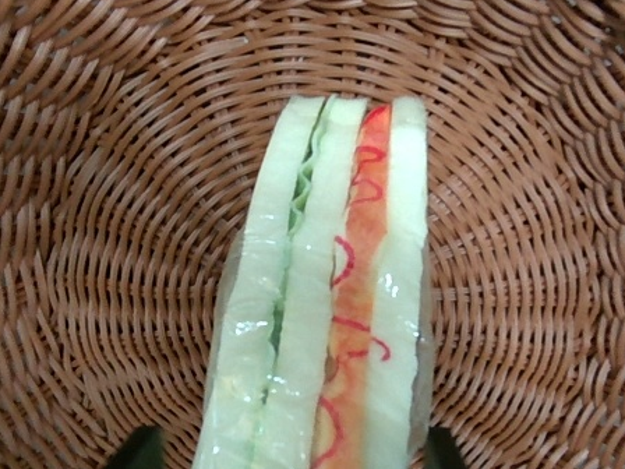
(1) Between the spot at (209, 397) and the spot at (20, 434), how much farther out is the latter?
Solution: 3.5 inches
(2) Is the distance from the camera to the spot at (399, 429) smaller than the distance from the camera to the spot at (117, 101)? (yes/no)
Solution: Yes
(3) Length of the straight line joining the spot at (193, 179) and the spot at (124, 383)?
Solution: 3.6 inches
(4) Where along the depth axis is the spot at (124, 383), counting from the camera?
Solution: 8.9 inches
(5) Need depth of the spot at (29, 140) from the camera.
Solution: 7.8 inches
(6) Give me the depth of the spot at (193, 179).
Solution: 8.2 inches
